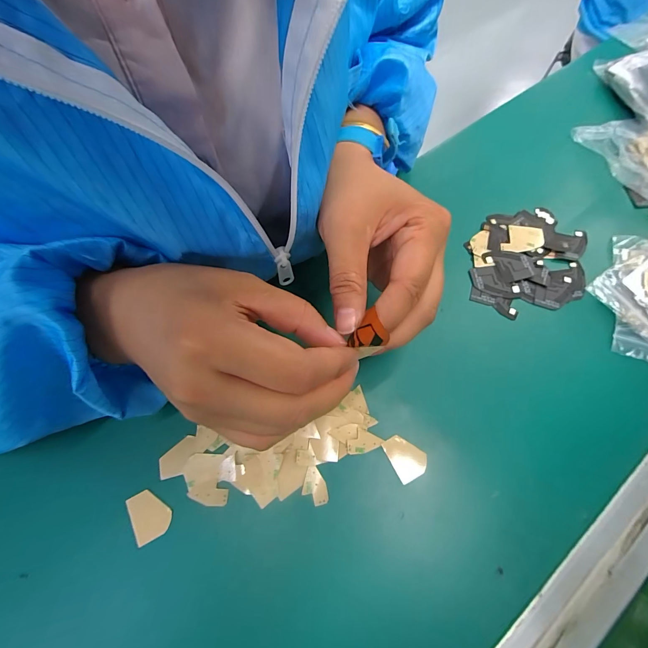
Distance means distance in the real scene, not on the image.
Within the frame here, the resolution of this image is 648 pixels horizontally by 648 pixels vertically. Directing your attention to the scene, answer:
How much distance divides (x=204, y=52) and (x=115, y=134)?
62mm

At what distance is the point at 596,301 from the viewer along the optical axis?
268mm

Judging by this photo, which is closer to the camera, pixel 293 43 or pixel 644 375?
pixel 293 43

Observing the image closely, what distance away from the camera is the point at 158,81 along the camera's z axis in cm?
14.4

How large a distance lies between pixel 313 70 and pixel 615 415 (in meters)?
0.29

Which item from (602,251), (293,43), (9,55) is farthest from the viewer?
(602,251)

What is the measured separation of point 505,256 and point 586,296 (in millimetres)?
70

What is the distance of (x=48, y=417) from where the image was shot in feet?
0.63

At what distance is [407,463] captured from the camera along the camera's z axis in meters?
0.22

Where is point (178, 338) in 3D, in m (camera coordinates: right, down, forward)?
(-0.058, 0.006, 0.133)

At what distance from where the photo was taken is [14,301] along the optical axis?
0.14 meters

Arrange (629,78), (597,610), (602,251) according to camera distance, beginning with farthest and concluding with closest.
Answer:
(629,78) > (602,251) > (597,610)

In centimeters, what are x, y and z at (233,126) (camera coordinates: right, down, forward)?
(-4.7, -10.3, 17.4)

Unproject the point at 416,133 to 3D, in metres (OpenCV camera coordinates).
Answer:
(0.070, -0.144, 0.254)

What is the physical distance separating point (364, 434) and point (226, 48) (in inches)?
9.20

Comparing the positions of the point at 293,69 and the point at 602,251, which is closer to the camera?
the point at 293,69

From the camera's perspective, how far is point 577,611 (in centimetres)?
19.5

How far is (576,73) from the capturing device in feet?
1.35

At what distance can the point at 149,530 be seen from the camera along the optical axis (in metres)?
0.21

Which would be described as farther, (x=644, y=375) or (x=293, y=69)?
(x=644, y=375)

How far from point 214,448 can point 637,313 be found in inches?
12.99

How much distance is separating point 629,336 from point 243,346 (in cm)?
29.0

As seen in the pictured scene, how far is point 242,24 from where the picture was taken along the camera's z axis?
162mm
